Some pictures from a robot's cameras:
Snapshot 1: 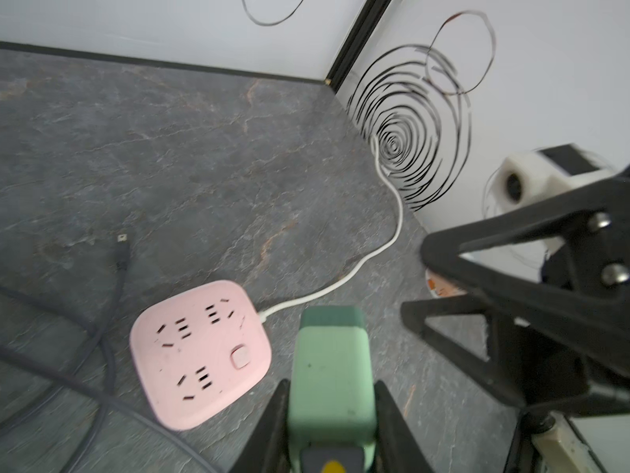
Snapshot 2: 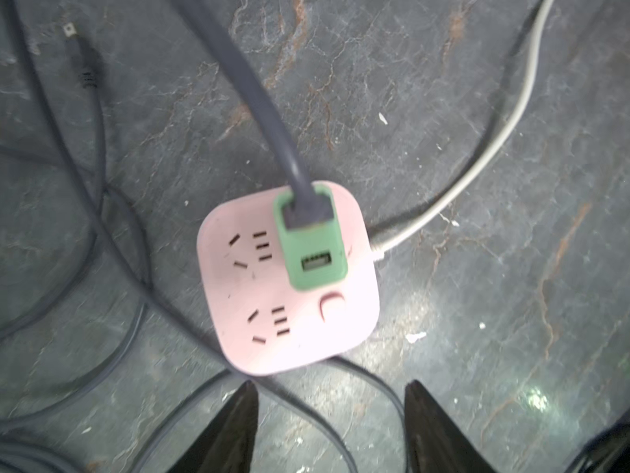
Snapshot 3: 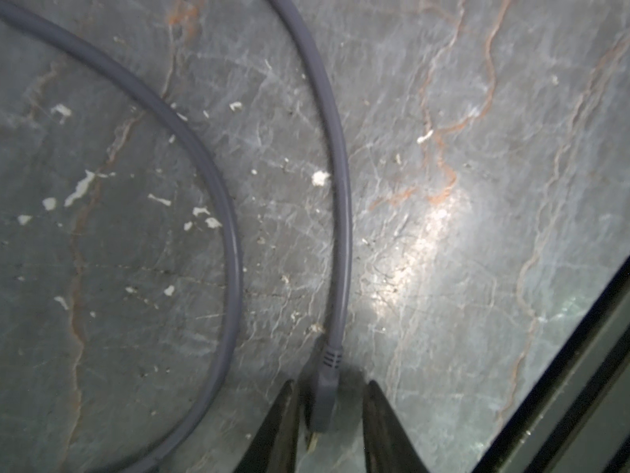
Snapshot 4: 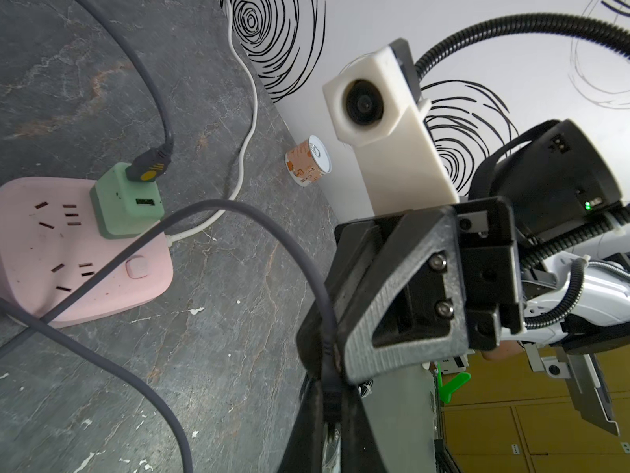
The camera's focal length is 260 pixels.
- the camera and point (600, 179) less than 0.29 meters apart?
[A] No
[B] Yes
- B
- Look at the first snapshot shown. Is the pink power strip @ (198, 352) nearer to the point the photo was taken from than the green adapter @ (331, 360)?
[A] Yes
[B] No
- B
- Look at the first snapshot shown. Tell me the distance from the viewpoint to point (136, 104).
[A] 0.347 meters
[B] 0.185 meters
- A
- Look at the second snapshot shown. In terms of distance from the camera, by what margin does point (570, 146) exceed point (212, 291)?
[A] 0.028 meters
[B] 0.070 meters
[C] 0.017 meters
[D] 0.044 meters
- D
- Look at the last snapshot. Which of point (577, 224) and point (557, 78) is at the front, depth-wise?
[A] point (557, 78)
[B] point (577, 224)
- B
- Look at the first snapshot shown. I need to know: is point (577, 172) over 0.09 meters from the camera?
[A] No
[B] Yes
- B
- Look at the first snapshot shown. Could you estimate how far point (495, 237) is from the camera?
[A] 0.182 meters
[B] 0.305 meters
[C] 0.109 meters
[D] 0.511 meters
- C
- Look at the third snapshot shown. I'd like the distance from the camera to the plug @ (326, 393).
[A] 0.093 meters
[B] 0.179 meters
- A
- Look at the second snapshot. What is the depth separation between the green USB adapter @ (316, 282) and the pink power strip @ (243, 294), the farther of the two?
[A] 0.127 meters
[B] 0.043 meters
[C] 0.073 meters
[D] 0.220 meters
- B
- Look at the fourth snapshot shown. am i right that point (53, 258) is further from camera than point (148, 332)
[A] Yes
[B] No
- B
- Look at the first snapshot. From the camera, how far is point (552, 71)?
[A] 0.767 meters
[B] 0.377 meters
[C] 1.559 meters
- B
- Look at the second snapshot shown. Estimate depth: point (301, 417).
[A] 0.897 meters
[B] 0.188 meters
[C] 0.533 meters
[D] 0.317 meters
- B
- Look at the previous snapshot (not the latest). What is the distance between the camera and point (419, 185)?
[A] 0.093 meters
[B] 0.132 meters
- A
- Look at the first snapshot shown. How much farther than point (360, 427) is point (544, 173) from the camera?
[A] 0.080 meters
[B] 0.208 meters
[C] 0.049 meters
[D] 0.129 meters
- A
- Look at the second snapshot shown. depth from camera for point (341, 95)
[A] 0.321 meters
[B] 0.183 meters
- B
